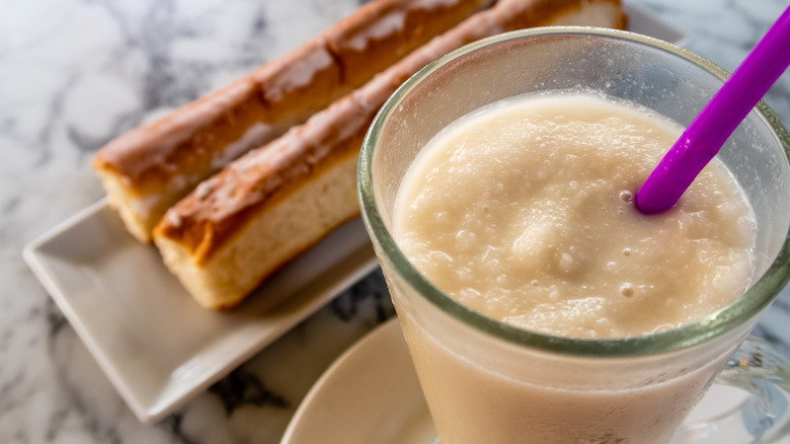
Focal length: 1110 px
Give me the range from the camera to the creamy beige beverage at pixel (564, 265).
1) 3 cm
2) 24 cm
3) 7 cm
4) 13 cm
2)
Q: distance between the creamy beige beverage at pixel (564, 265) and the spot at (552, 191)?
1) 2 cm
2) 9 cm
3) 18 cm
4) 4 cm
1)
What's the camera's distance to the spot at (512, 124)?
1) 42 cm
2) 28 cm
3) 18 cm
2)
